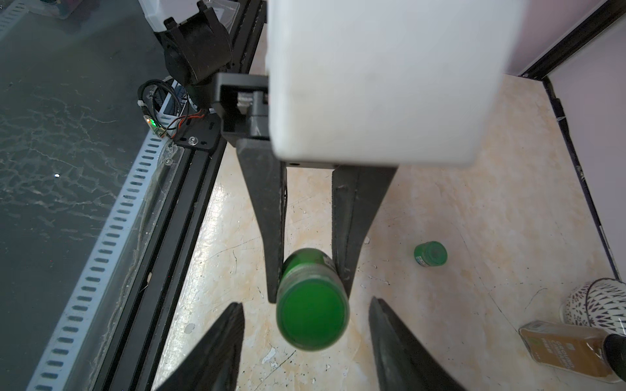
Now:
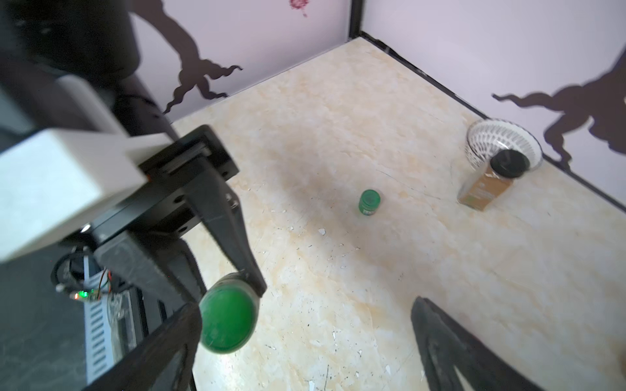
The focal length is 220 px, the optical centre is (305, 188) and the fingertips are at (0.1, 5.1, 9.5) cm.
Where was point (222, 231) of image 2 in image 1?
[361, 217]
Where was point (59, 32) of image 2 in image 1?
out of view
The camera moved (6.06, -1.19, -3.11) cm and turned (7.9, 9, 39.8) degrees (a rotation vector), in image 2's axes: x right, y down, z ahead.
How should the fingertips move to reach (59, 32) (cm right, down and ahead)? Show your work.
Match in image 1: out of view, so can't triangulate
Estimated depth ≈ 11.3 cm
Right of the camera ≈ -12.7 cm
Down from the camera ≈ -7.5 cm
Offset = (right, down, depth) - fingertips = (-12.7, -7.5, 11.3) - (0.1, 5.1, 9.5) = (-12.8, -12.6, 1.8) cm
Between the fingers? no
